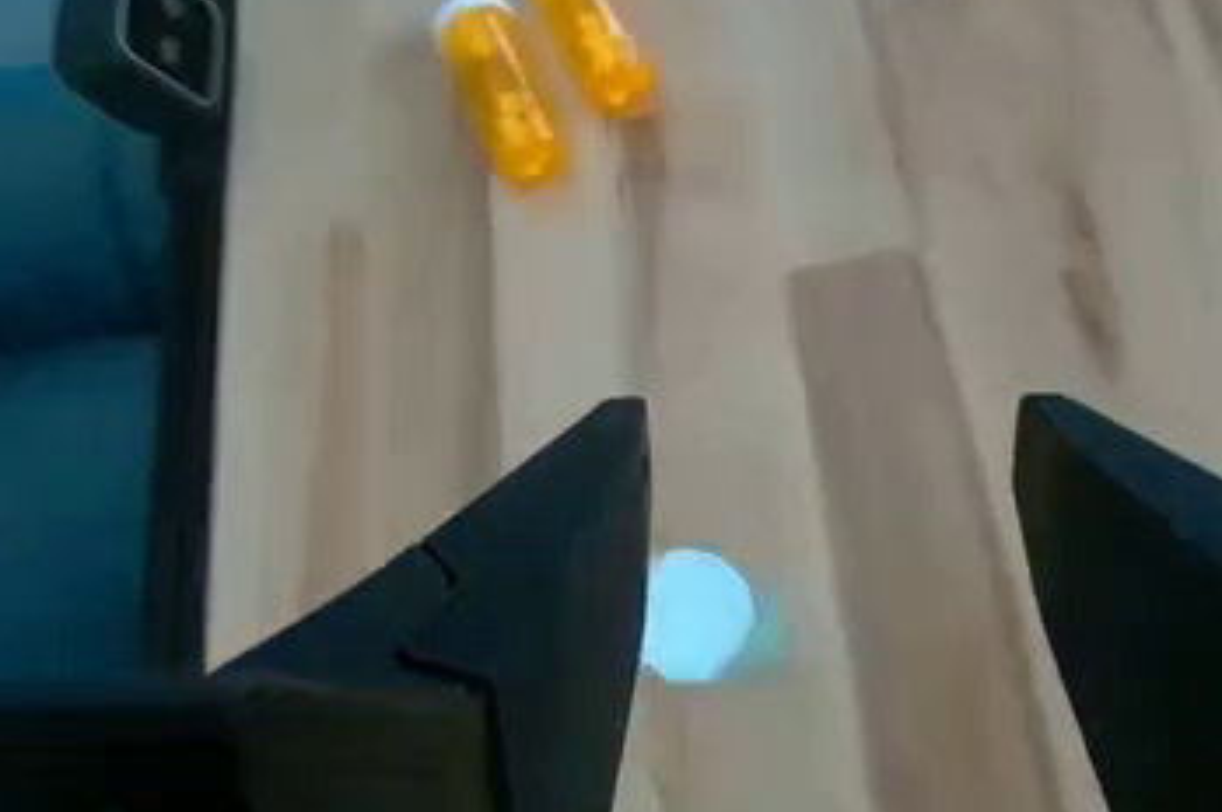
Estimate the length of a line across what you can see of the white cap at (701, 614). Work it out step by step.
Real span: about 3.4 cm
Endpoints: (696, 682), (707, 550)
Span in pixels = sqrt((707 - 696)^2 + (682 - 550)^2) = 132 px
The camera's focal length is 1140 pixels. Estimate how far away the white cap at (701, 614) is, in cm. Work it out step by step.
Distance = focal length * real span / span in pixels = 1140 * 3.4 / 132 = 29.4 cm
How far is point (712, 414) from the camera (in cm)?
32.0
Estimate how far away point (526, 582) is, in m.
0.068
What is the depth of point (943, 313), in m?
0.316
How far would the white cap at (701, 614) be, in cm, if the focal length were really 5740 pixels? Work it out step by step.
Distance = focal length * real span / span in pixels = 5740 * 3.4 / 132 = 147.8 cm
